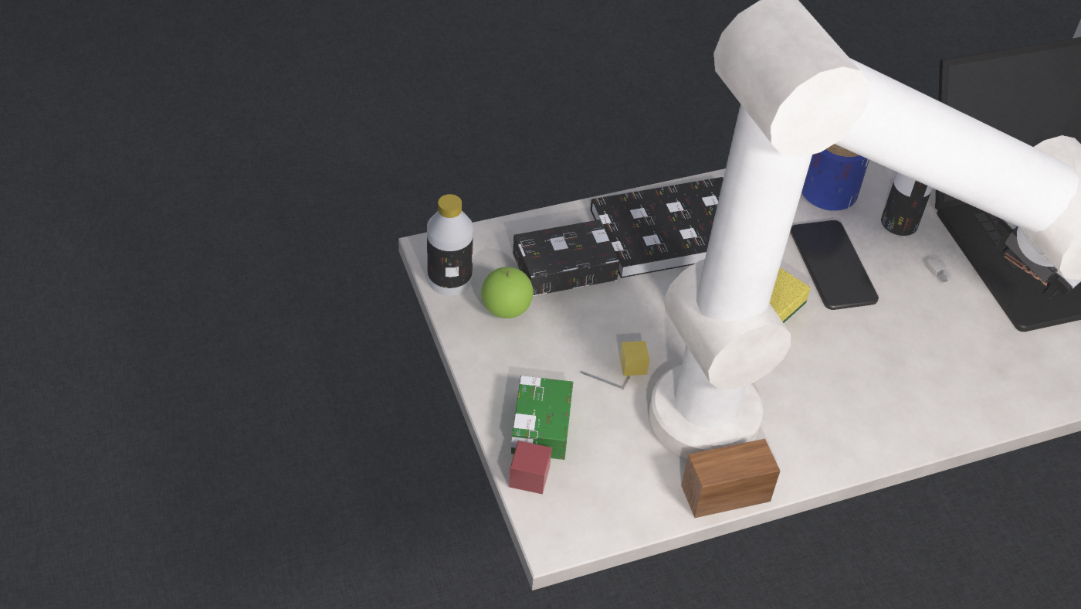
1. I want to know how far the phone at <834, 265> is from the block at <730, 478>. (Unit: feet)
1.5
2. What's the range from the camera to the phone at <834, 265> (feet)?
6.1
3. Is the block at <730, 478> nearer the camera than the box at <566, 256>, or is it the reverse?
block
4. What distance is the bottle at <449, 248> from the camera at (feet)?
5.7
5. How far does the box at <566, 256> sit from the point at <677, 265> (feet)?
0.5
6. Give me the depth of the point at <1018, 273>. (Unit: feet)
6.1
